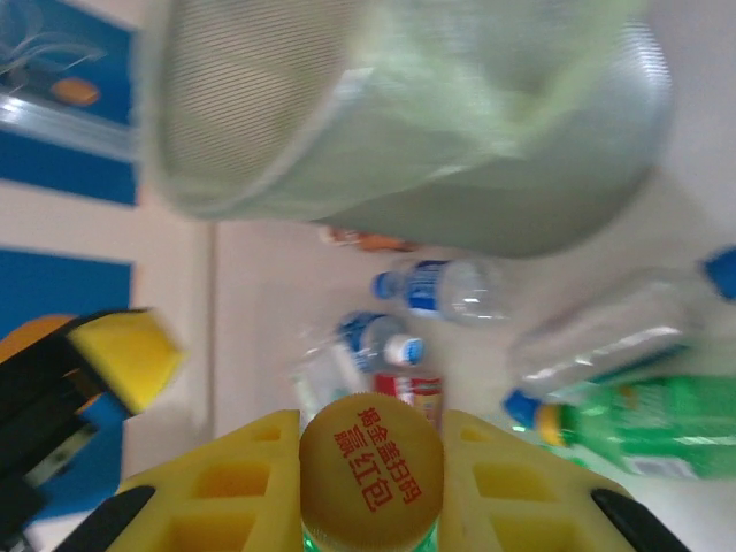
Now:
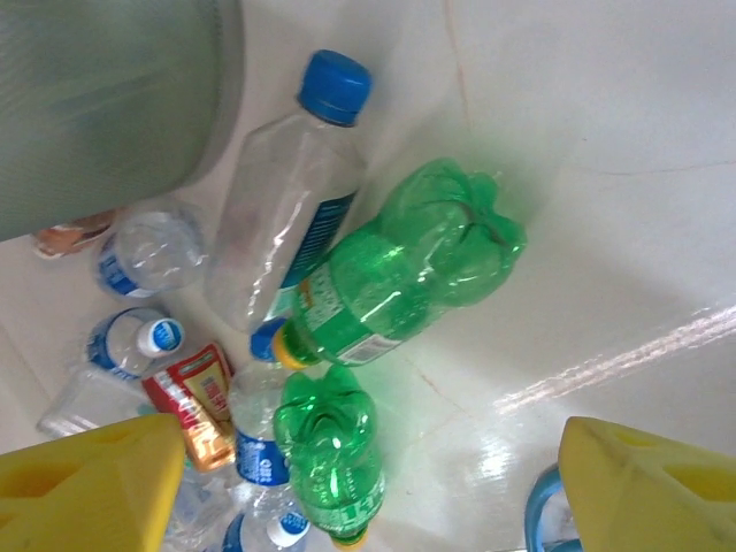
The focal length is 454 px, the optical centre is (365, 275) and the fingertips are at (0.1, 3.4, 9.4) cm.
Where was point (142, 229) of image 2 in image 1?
[484, 277]
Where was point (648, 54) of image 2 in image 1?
out of view
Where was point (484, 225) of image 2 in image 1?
out of view
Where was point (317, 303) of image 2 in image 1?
[639, 410]
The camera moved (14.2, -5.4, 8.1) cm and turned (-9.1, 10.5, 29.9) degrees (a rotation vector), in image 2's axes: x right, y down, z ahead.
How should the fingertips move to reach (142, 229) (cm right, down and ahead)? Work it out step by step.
Same point in image 1: (484, 277)
Lens distortion: small
Corrected for the turn = (484, 277) rotated by (9.1, -10.5, -29.9) degrees = (370, 170)
Disparity in x = 370 - 142 = 228 px
Pixels from centre = 370 - 365 = 5 px
Depth = (focal length * move right - pixels from centre * move ahead) / disparity = (454 * 14.2 - 5 * 8.1) / 228 = (6446.8 - 40.5) / 228 = 6406.3 / 228 = 28.1 cm
Right of the camera ~ -14.0 cm
Down from the camera ~ -2.9 cm
From the fingertips = (right, down, depth) - fingertips = (-14.0, -2.9, 28.1) - (0.1, 3.4, 9.4) = (-14.1, -6.3, 18.7) cm
Between the fingers? no
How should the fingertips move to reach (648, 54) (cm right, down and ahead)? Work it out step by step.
Same point in image 1: out of view, so can't triangulate
Estimated depth ~ 16.1 cm
Right of the camera ~ 10.2 cm
Down from the camera ~ -8.0 cm
From the fingertips = (right, down, depth) - fingertips = (10.2, -8.0, 16.1) - (0.1, 3.4, 9.4) = (10.1, -11.4, 6.7) cm
Between the fingers? no
